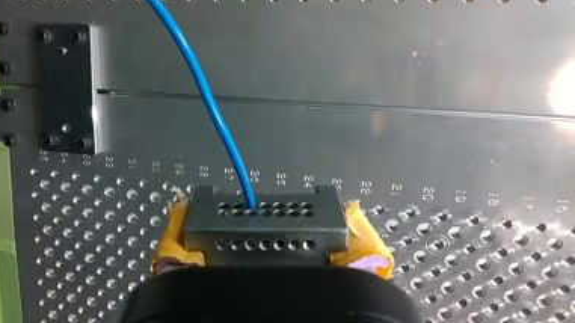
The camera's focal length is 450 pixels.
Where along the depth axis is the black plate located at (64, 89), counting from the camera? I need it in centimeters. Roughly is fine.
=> 35cm
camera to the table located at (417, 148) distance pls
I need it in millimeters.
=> 301mm
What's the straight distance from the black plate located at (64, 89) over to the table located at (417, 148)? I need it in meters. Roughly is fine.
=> 0.27m
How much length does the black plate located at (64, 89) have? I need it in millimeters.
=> 98mm
